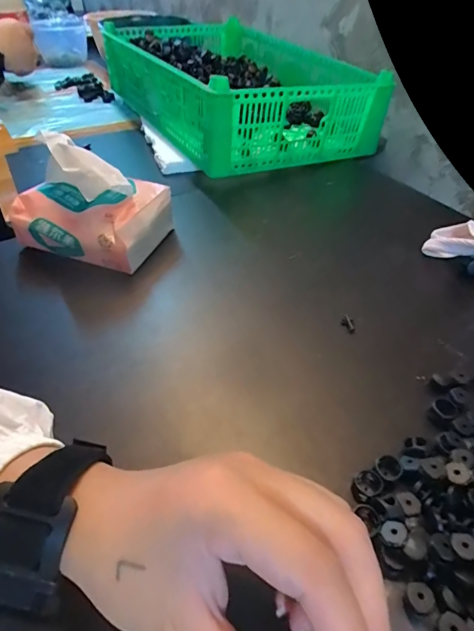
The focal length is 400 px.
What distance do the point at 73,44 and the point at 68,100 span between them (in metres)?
0.494

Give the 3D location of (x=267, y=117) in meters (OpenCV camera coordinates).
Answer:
(0.038, -0.251, 0.500)

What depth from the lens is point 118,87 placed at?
29.93 inches

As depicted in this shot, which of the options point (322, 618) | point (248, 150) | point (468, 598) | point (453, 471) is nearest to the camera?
point (322, 618)

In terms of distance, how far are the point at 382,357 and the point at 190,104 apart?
40.6 cm

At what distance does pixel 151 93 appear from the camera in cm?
62.6

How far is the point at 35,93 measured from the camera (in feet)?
2.730

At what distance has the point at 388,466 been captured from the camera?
0.248m

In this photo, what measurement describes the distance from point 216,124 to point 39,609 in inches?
18.59

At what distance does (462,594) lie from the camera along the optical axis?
0.632ft

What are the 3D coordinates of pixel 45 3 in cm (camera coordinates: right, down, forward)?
(-81.0, -132.2, 167.4)

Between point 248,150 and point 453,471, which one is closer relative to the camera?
point 453,471

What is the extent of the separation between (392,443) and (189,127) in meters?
0.470

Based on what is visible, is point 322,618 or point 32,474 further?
point 32,474

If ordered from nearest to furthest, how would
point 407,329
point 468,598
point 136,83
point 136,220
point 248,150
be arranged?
point 468,598 < point 407,329 < point 136,220 < point 248,150 < point 136,83

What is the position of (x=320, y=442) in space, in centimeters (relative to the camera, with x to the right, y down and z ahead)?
(5.7, 8.7, 27.3)

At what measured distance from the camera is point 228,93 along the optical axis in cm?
45.2

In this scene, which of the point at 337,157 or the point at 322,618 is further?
the point at 337,157

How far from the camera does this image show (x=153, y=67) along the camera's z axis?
1.841 ft

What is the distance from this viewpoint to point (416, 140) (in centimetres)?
63.1

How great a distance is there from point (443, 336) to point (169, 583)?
0.295m

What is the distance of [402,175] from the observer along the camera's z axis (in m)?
0.661

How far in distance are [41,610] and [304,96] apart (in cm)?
55.2
